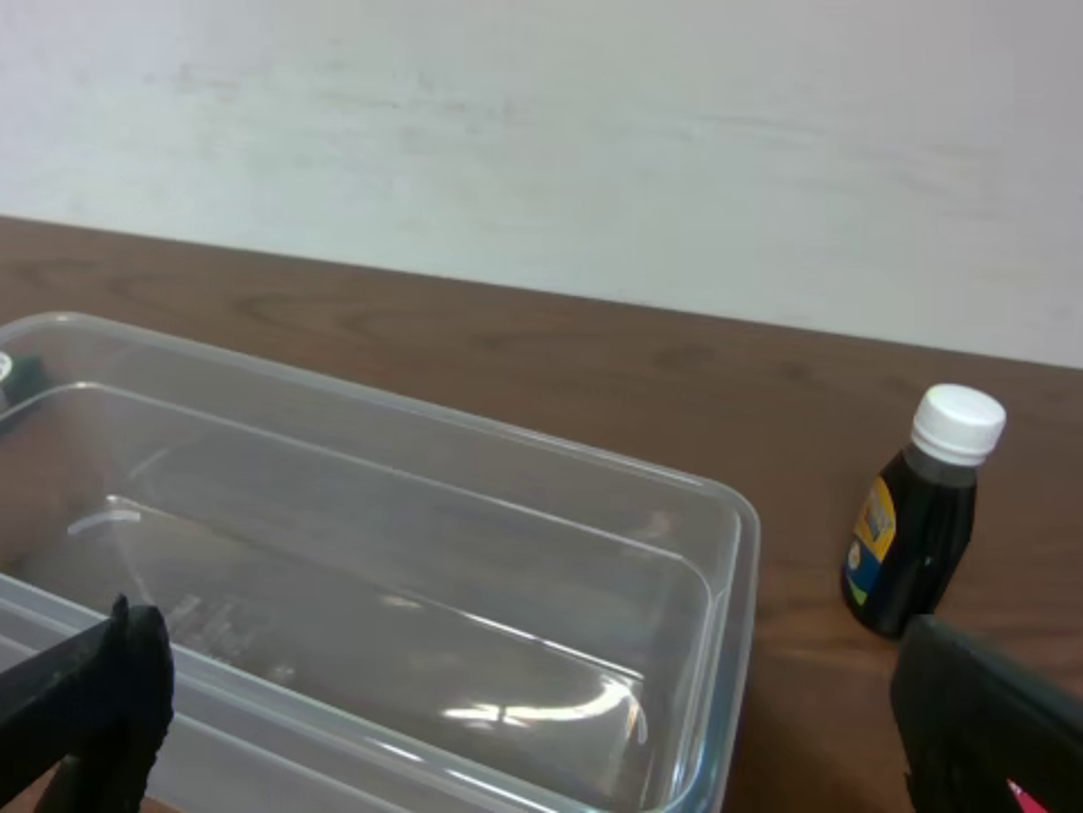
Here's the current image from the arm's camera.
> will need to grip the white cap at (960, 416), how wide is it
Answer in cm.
3.0
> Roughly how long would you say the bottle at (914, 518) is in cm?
11.1
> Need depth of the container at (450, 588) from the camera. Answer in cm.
31.2
